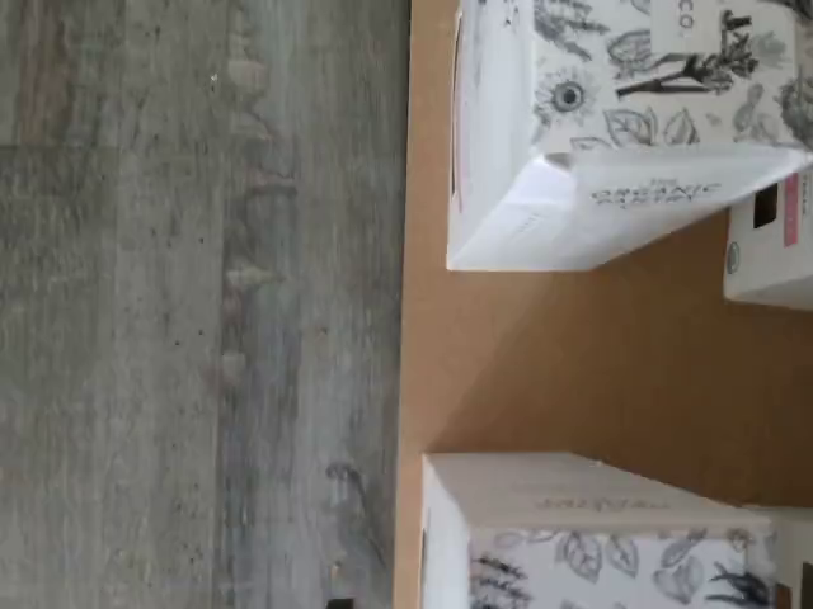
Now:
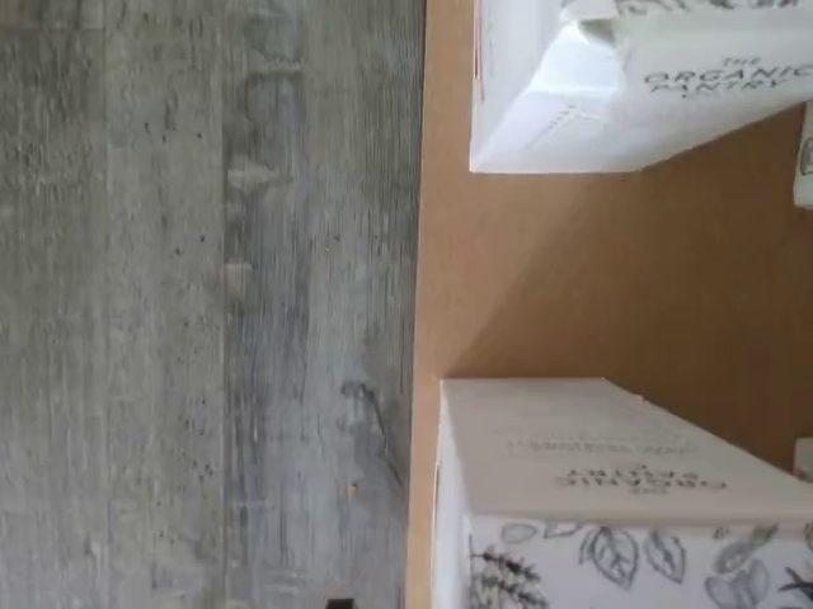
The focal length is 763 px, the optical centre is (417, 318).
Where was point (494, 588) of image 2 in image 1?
[489, 586]
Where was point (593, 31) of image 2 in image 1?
[554, 160]
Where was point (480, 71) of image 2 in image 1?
[458, 189]
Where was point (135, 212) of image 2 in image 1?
[139, 309]
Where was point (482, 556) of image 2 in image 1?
[479, 561]
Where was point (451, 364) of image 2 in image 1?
[431, 442]
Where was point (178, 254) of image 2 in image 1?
[178, 346]
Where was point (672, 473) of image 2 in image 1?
[626, 500]
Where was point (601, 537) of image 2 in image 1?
[572, 541]
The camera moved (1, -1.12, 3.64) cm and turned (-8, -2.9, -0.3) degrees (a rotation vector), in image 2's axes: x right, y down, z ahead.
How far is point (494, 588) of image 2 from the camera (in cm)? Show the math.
In image 1: (489, 586)
Lens distortion: small
Without the rotation = (489, 586) rotated by (8, 2.9, 0.3) degrees = (524, 473)
Parallax in y = 473 - 588 = -115 px
Pixels from centre = 473 - 318 = 155 px
Depth = (focal length × move down - pixels from centre × move ahead) / parallax = (763 × (-1.12) - 155 × 3.64) / (-115) = (-854.56 - 564.2) / (-115) = -1418.76 / (-115) = 12.3 cm
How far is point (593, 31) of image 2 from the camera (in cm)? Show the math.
In image 1: (554, 160)
Lens distortion: small
Without the rotation = (554, 160) rotated by (8, 2.9, 0.3) degrees = (602, 43)
Parallax in y = 43 - 31 = 12 px
Pixels from centre = 43 - 318 = -275 px
Depth = (focal length × move down - pixels from centre × move ahead) / parallax = (763 × (-1.12) - (-275) × 3.64) / 12 = (-854.56 - (-1001)) / 12 = 146.44 / 12 = 12.2 cm
